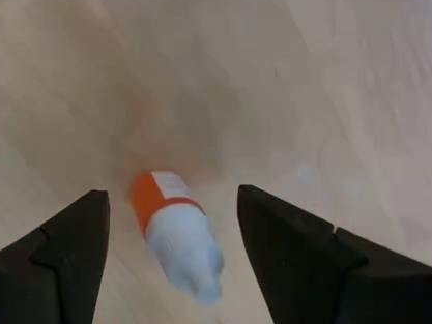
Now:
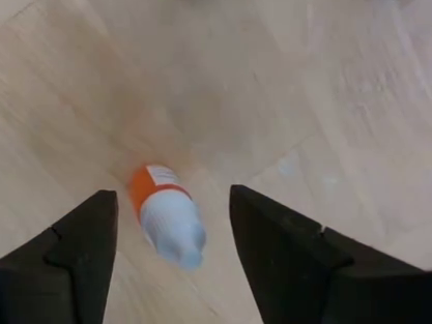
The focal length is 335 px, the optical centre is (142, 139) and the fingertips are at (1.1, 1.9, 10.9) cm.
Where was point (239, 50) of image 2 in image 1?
[259, 42]
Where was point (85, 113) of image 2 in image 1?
[80, 111]
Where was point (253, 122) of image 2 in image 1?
[271, 124]
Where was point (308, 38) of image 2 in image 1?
[336, 30]
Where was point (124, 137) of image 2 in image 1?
[126, 139]
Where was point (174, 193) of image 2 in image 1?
[186, 208]
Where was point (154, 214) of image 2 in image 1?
[164, 234]
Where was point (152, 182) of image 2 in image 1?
[160, 194]
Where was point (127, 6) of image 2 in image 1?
out of view
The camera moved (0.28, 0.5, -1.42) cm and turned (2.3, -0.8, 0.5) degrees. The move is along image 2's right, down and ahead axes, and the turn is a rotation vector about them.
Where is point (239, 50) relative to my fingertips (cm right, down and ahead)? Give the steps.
In image 1: (259, 42)
Lens distortion: small
Without the rotation = (259, 42) rotated by (-2.3, 0.8, -0.5) degrees = (262, 55)
Parallax in x = 262 − 239 = 23 px
Pixels from centre = 262 − 142 = 120 px
Depth = (focal length × move right − pixels from centre × move ahead) ÷ parallax = (335 × 0.28 − 120 × (-1.42)) ÷ 23 = (93.8 − (-170.4)) ÷ 23 = 264.2 ÷ 23 = 11.5 cm
Right of the camera = (x − centre x) × depth ÷ focal length = (239 − 142) × 11.5 ÷ 335 = 3.3 cm
Down from the camera = (y − centre y) × depth ÷ focal length = (50 − 139) × 11.5 ÷ 335 = -3.1 cm
Offset = (right, down, depth) − fingertips = (3.3, -3.1, 11.5) − (1.1, 1.9, 10.9) = (2.2, -5.0, 0.6) cm
Between the fingers? no
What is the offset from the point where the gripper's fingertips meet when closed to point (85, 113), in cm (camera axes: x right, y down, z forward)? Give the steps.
In image 1: (80, 111)
Lens distortion: small
Without the rotation = (80, 111) rotated by (-2.3, 0.8, -0.5) degrees = (85, 125)
Parallax in y = 125 − 113 = 12 px
Pixels from centre = 125 − 139 = -14 px
Depth = (focal length × move down − pixels from centre × move ahead) ÷ parallax = (335 × 0.5 − (-14) × (-1.42)) ÷ 12 = (167.5 − 19.88) ÷ 12 = 147.62 ÷ 12 = 12.3 cm
Right of the camera = (x − centre x) × depth ÷ focal length = (85 − 142) × 12.3 ÷ 335 = -2.1 cm
Down from the camera = (y − centre y) × depth ÷ focal length = (113 − 139) × 12.3 ÷ 335 = -1.0 cm
Offset = (right, down, depth) − fingertips = (-2.1, -1.0, 12.3) − (1.1, 1.9, 10.9) = (-3.2, -2.9, 1.4) cm
Between the fingers? no
